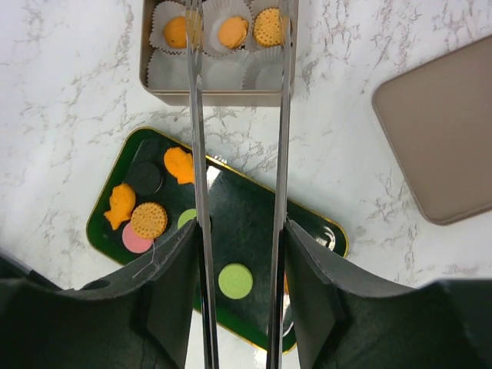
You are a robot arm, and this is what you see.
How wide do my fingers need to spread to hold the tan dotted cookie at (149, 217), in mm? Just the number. 48
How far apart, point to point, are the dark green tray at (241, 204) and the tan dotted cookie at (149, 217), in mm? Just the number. 123
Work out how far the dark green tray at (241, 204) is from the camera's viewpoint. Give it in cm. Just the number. 39.1
